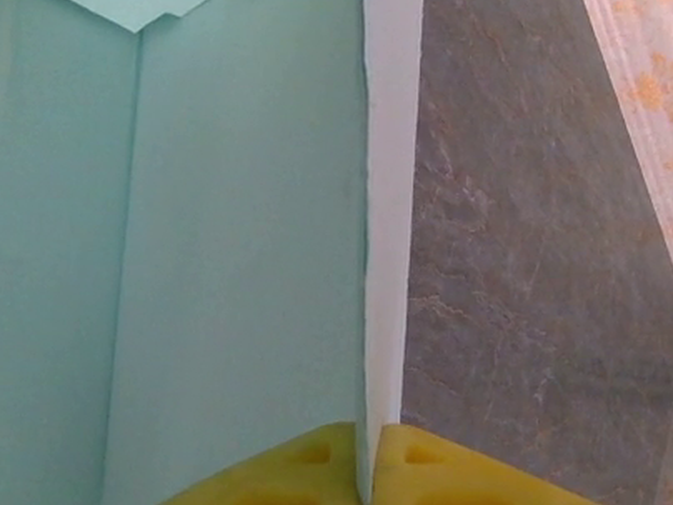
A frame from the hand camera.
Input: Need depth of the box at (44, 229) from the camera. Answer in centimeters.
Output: 16.1 centimeters
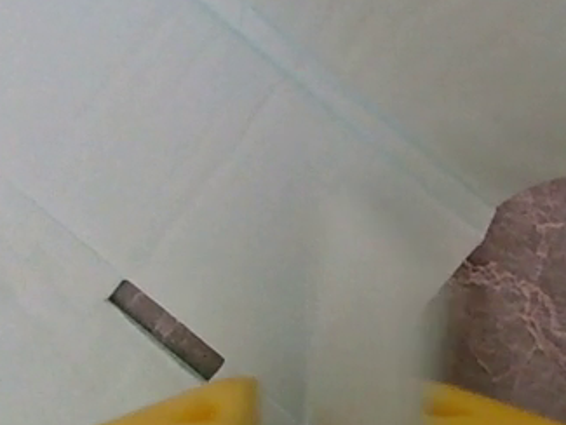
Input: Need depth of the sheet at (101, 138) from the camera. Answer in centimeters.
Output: 10.4 centimeters
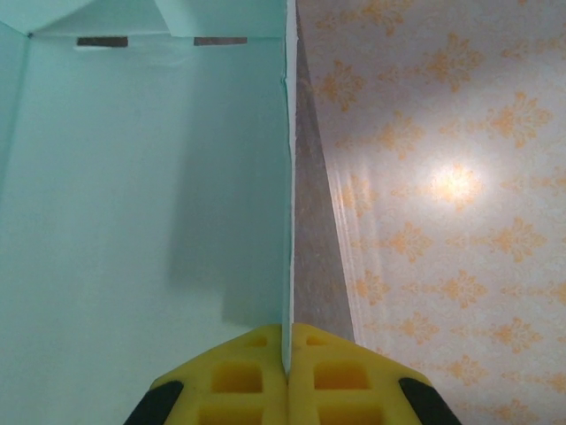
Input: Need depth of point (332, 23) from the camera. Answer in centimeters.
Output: 39.6 centimeters
